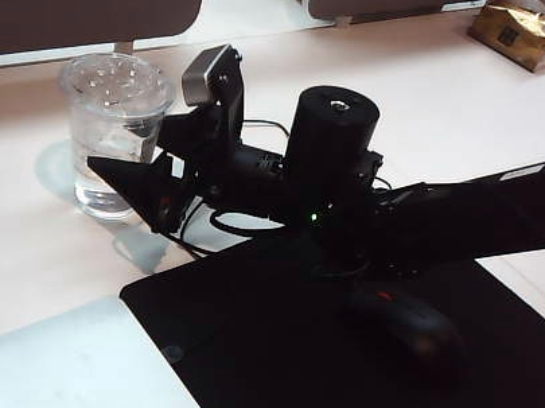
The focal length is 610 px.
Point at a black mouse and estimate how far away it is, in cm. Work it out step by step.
Position in the image: (424, 337)
Endpoints: (392, 352), (425, 303)
Span in pixels = √((425 − 392)² + (352 − 303)²) = 59 px
True span ≈ 5.4 cm
Distance = focal length × true span / span in pixels = 610 × 5.4 / 59 = 55.8 cm
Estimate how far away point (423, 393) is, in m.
0.503
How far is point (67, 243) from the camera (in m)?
0.539
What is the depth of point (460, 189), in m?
0.428
